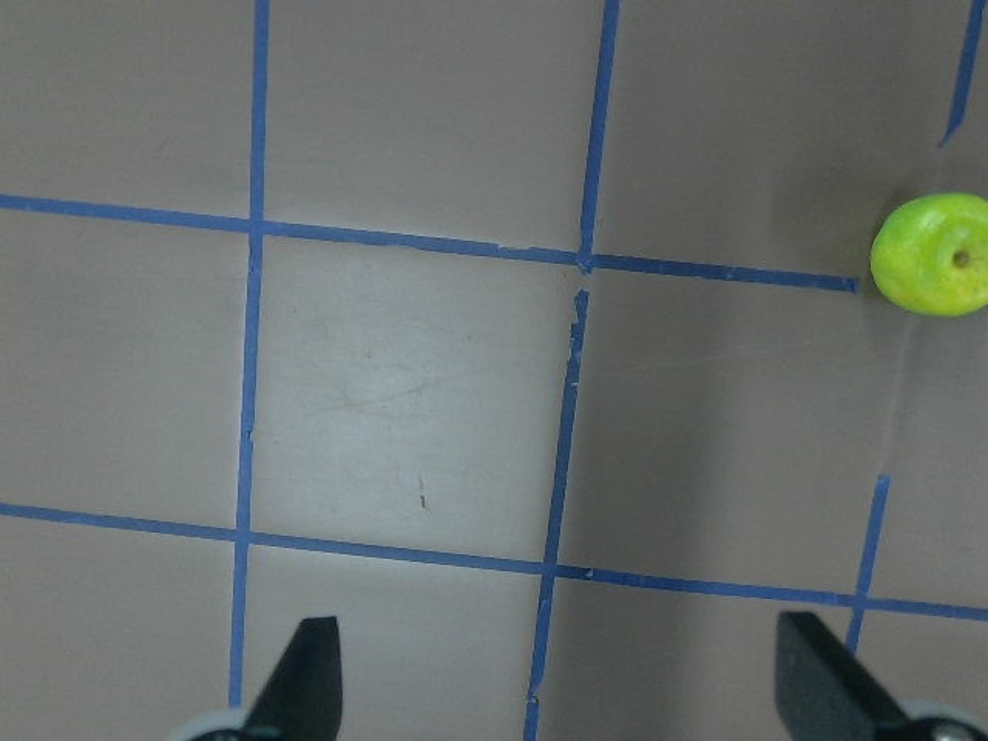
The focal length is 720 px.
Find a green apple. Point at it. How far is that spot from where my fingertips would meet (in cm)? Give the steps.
Where the fingertips would meet: pixel (553, 630), depth ≈ 16.0 cm
Green apple: pixel (931, 246), depth ≈ 44.9 cm
Forward = object depth − fingertip depth = 44.9 − 16.0 = 28.9 cm
Right of the fingertips ≈ 26.0 cm
Down from the fingertips ≈ -13.7 cm
Distance = √(forward² + right² + down²) = √(28.9² + 26.0² + (-13.7)²) = 41.2 cm
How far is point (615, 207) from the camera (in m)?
0.51
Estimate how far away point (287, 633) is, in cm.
57.1
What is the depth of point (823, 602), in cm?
55.2
